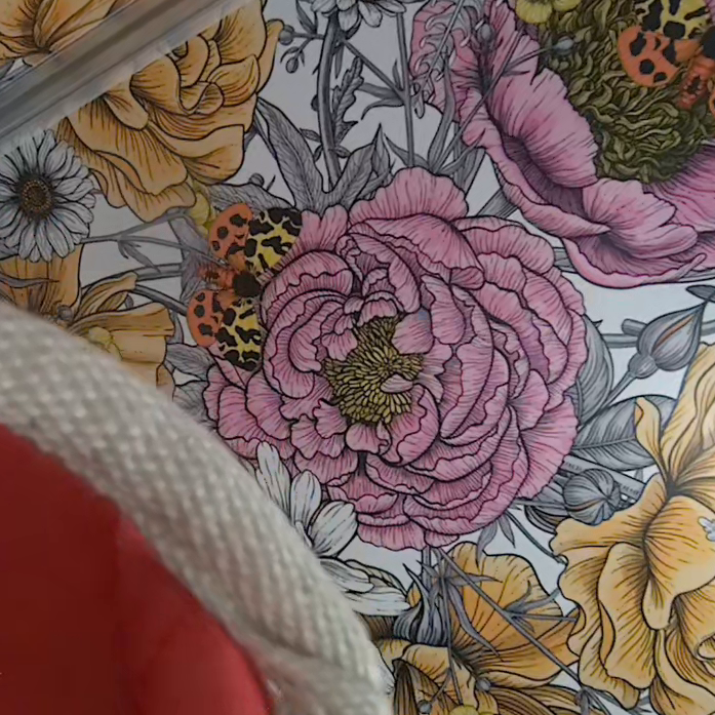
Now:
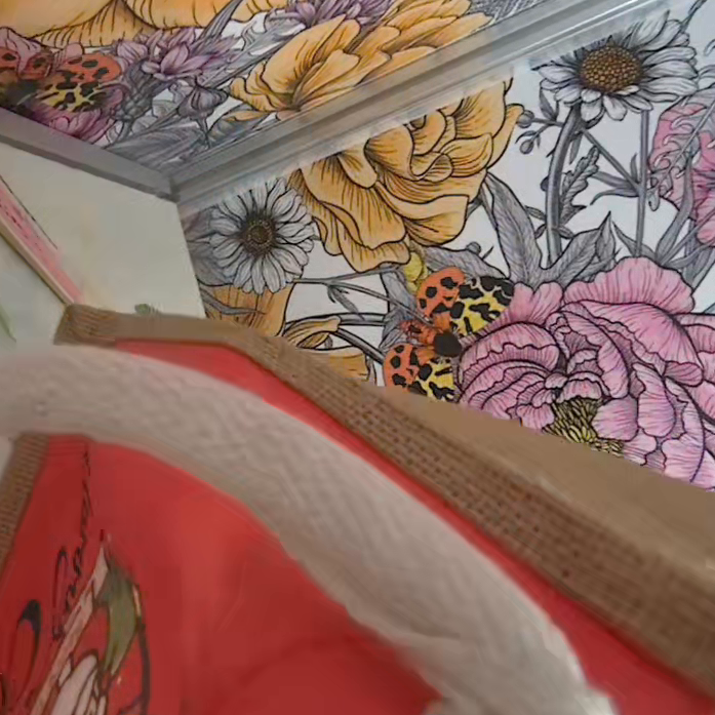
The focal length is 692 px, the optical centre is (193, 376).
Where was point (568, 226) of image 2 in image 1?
[344, 144]
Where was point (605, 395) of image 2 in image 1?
[400, 311]
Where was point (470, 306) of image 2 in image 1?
[262, 241]
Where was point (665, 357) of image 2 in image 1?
[448, 265]
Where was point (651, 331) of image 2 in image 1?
[434, 241]
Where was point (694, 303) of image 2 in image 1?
[468, 206]
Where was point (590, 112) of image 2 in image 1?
[347, 20]
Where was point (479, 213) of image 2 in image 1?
[256, 143]
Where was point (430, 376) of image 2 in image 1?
[235, 321]
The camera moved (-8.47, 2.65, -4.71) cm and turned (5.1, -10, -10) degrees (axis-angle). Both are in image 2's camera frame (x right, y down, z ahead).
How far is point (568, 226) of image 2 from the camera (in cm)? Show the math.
In image 1: (344, 144)
Lens distortion: small, but non-square pixels can throw off triangulation
Estimated depth ≈ 67.0 cm
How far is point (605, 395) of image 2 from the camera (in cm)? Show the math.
In image 1: (400, 311)
Lens distortion: small
Without the rotation = (400, 311) rotated by (-5.1, 10, 10) degrees = (543, 421)
Shift in x = 543 - 605 = -62 px
Pixels from centre = 543 - 193 = 350 px
Depth = (focal length · move right - pixels from centre · move ahead) / shift = (692 · (-8.47) - 350 · (-4.71)) / (-62) = (-5861.24 - (-1648.5)) / (-62) = -4212.74 / (-62) = 67.9 cm
